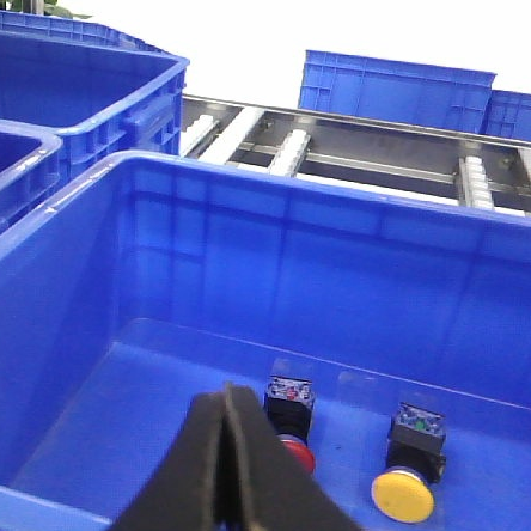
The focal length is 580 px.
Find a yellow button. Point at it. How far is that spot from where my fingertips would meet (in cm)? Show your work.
Where the fingertips would meet: pixel (224, 433), depth ≈ 11.7 cm
Yellow button: pixel (401, 495), depth ≈ 36.8 cm
Forward = object depth - fingertip depth = 36.8 - 11.7 = 25.1 cm
Right of the fingertips ≈ 11.2 cm
Down from the fingertips ≈ 10.6 cm
Straight-line distance = sqrt(forward^2 + right^2 + down^2) = sqrt(25.1^2 + 11.2^2 + 10.6^2) = 29.5 cm
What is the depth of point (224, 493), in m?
0.10
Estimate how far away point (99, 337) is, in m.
0.47
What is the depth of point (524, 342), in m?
0.43
